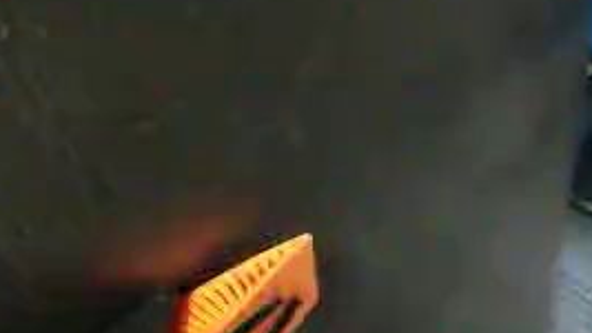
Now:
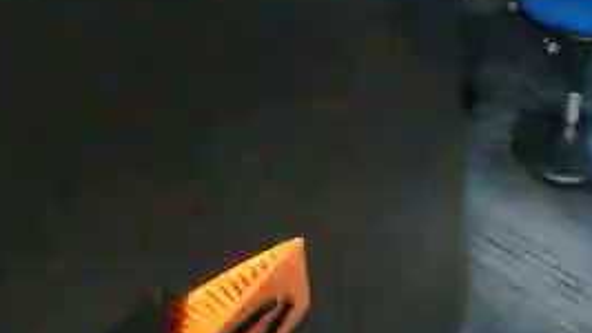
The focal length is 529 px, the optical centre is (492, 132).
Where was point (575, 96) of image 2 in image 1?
out of view
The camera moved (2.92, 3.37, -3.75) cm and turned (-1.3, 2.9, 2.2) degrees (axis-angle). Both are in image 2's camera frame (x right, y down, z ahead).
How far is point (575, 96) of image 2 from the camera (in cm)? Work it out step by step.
Same point in image 1: out of view, so can't triangulate
Estimated depth ~ 141.9 cm
